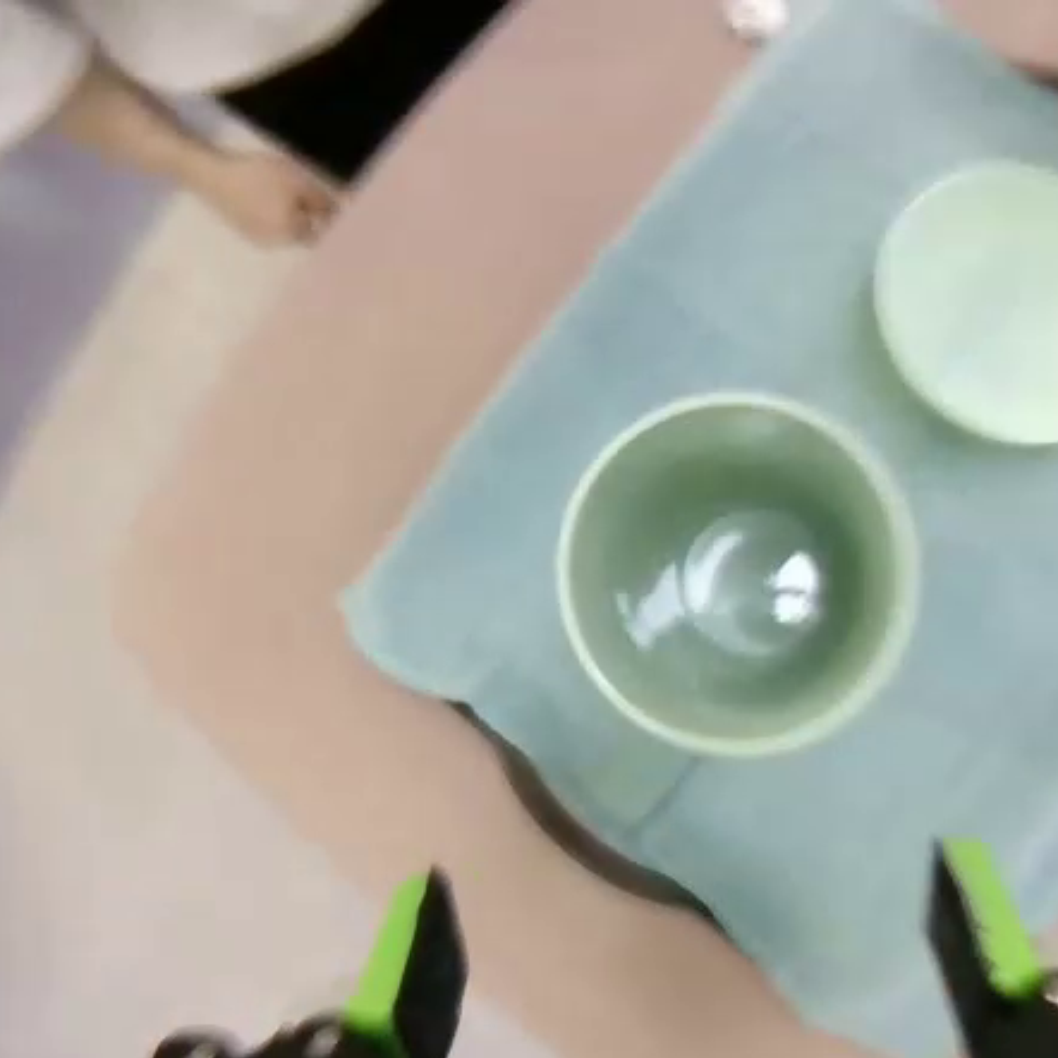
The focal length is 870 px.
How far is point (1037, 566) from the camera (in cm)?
34.7
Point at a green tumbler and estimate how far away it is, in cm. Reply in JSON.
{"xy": [738, 578], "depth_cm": 36.3}
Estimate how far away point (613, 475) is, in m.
0.221
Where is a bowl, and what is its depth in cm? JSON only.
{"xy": [1018, 298], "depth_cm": 30.3}
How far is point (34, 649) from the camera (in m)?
1.443
